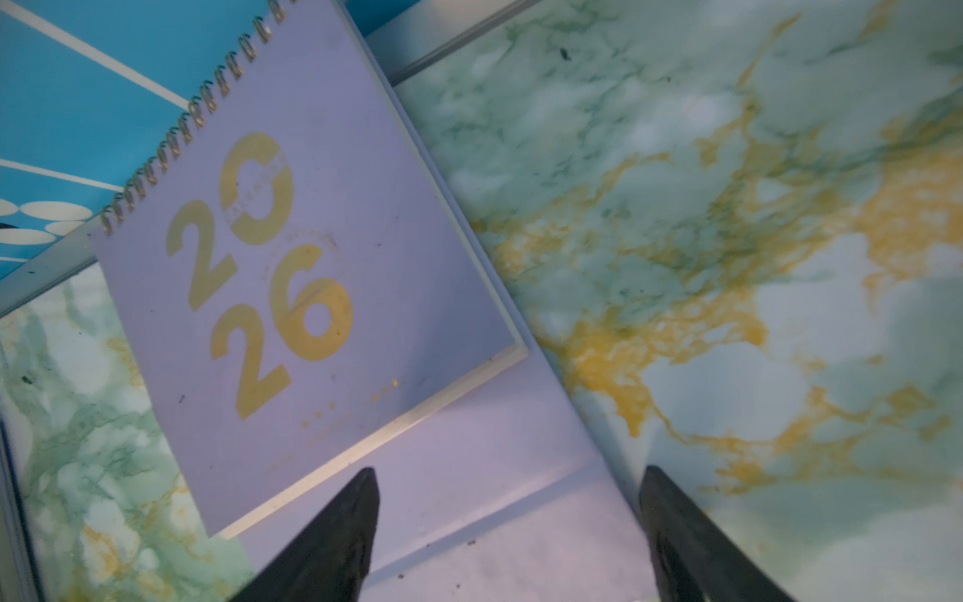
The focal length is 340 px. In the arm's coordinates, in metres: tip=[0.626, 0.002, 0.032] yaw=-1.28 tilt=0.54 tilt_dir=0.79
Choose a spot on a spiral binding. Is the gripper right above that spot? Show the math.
Spiral binding: pixel (168, 145)
Spot straight below the gripper: (512, 465)
Error right in the image ≈ -0.150 m
Error up in the image ≈ 0.109 m
Image right, in the arm's axes = (cos(yaw), sin(yaw)) = (cos(-1.28), sin(-1.28)) = (0.287, -0.958)
Image up, in the arm's axes = (-sin(yaw), cos(yaw)) = (0.958, 0.287)
Move = error right × image right + error up × image up = -0.150 × (0.287, -0.958) + 0.109 × (0.958, 0.287) = (0.061, 0.175) m
Goal = tip + move = (0.626, 0.002) + (0.061, 0.175) = (0.687, 0.177) m
Length of the move = √(0.061² + 0.175²) = 0.185 m
Lined up (within 0.02 m)? 0.185 ≥ 0.02, so no
